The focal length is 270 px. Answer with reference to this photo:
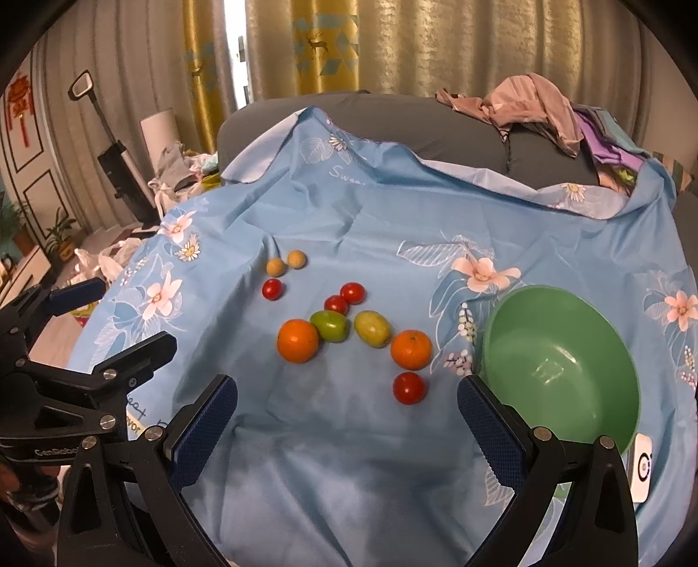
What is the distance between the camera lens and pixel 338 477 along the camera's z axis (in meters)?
0.193

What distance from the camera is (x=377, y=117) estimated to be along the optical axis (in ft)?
1.690

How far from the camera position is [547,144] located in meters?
0.432

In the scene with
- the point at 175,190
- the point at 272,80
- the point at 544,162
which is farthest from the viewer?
the point at 272,80

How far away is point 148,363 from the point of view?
101 mm

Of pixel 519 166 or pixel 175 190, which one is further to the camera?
pixel 175 190

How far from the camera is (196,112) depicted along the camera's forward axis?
872 mm

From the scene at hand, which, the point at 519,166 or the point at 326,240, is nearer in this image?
the point at 326,240

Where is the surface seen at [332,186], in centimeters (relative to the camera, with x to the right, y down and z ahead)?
(-3.4, -24.8, 55.1)

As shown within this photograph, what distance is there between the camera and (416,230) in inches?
16.94

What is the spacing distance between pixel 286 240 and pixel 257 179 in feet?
1.140

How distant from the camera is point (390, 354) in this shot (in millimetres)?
285

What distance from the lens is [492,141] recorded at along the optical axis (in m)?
0.483

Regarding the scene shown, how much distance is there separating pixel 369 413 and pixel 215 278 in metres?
0.292

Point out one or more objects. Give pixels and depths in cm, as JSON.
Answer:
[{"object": "red tomato", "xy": [409, 387], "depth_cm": 23.4}, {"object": "bowl", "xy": [562, 362], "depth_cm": 24.7}]

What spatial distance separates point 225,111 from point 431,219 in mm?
973

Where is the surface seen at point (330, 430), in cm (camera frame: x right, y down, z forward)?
(-1.6, 12.1, 22.8)

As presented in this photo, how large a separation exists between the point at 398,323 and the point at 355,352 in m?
0.065
